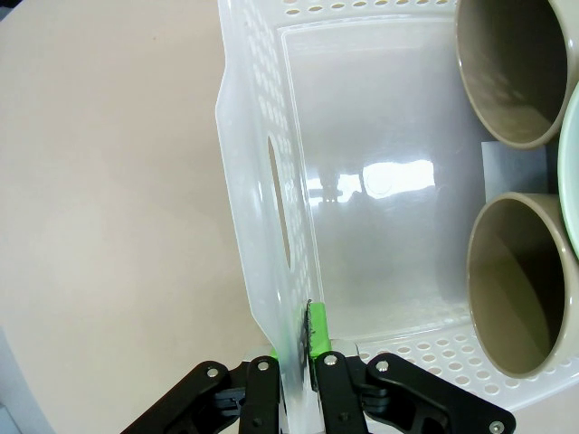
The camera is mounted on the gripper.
What is the distance between the camera and the white basket at [262, 271], in cm? Digits only.
9.8
How far back from the lens is the surface at [220, 283], in cm? Digits only.
21.5
I'd like the distance from the camera to the surface at [423, 189]. [cm] Digits only.
18.2
What's the depth to the surface at [109, 66], in cm? Digits only.
20.1
Need depth of the surface at [126, 292] from the camera. [cm] Digits only.
23.3
Is the distance from the camera to the surface at [410, 115] smaller than the distance from the camera to the surface at [492, 419]? Answer yes or no.
no
How far off is the surface at [351, 316] from whoever took this picture, in cm? Digits only.
20.5
Say how far the surface at [492, 419] is from the white basket at [262, 271]. [cm] Digits only.
8.0
